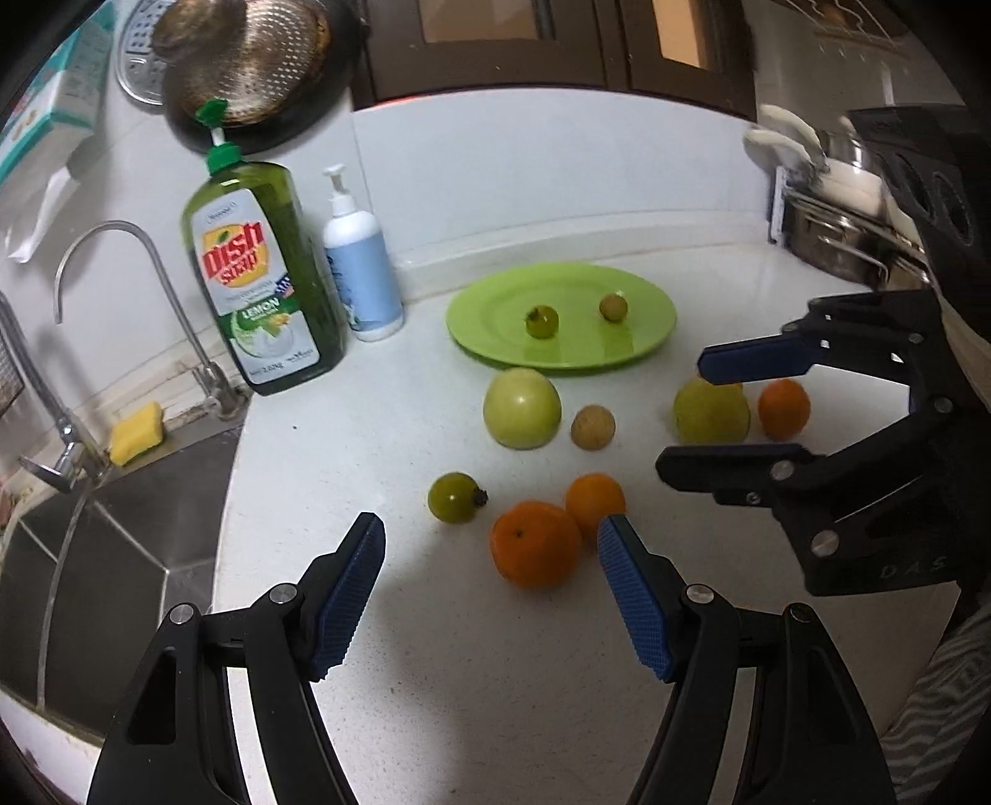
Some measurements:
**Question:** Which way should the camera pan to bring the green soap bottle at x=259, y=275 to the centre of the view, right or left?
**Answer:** left

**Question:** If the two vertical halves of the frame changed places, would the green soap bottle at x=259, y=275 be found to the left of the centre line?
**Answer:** no

